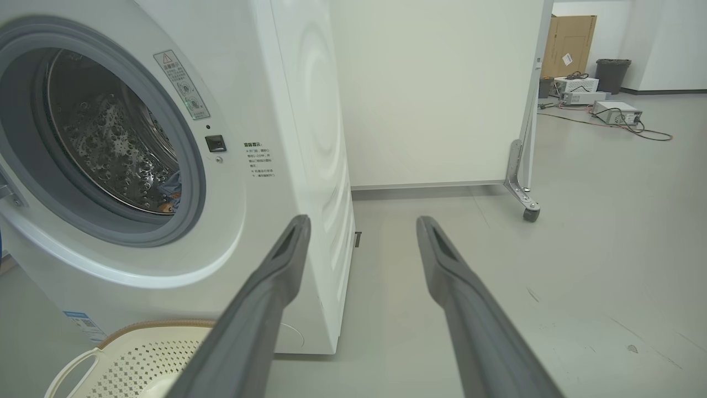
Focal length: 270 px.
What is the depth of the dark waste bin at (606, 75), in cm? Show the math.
True size ~ 21.7 cm
Endpoints: (595, 74), (623, 77)
Size in the image = sqrt((623 - 595)**2 + (77 - 74)**2) = 28 px
Depth = focal length * true size / size in the image = 270 * 21.7 / 28 = 209.2 cm
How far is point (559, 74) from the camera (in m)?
2.35
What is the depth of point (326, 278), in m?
0.48
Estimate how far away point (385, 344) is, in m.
0.57
